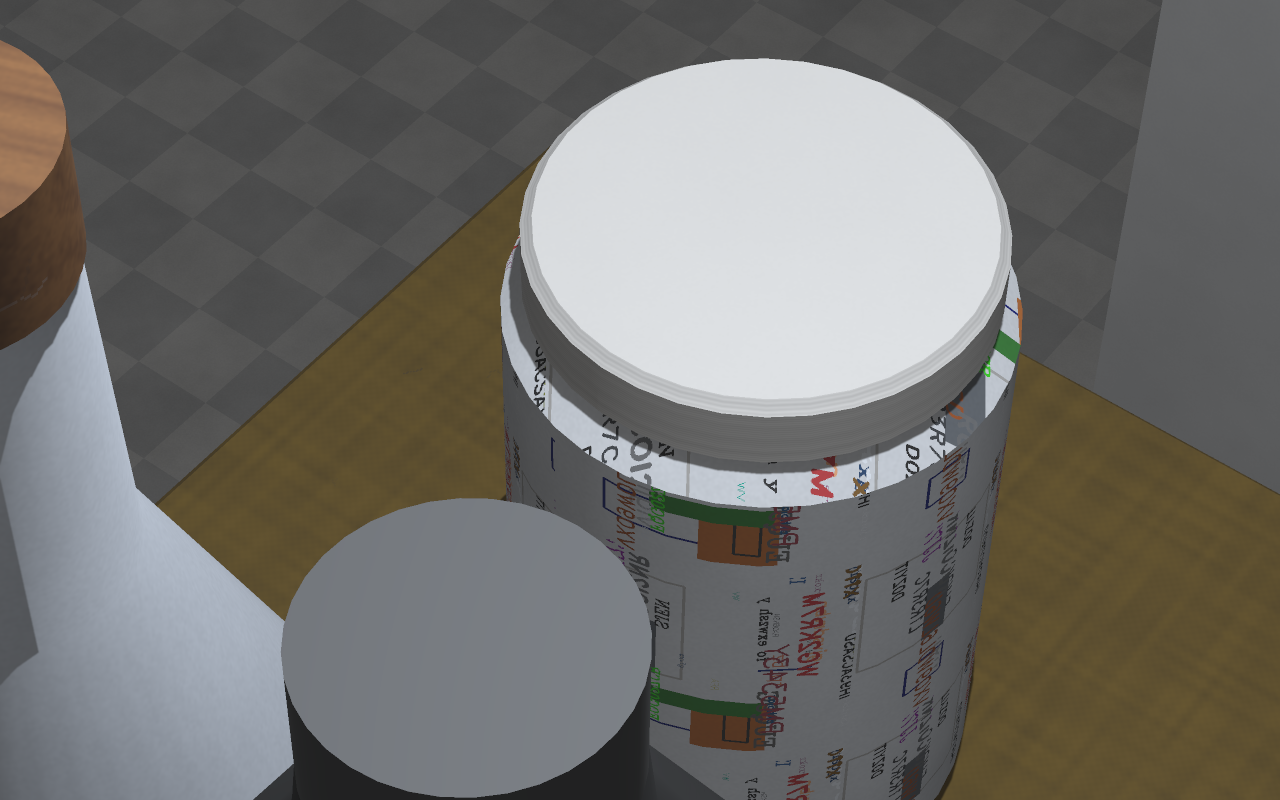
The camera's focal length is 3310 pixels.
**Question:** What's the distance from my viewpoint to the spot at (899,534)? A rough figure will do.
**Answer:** 54 centimetres

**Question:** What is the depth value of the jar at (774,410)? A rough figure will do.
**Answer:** 51 centimetres

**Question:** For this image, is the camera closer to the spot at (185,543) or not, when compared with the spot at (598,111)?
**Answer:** yep

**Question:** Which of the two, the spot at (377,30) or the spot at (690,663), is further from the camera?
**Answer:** the spot at (377,30)

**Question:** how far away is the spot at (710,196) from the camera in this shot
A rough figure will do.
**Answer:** 54 centimetres

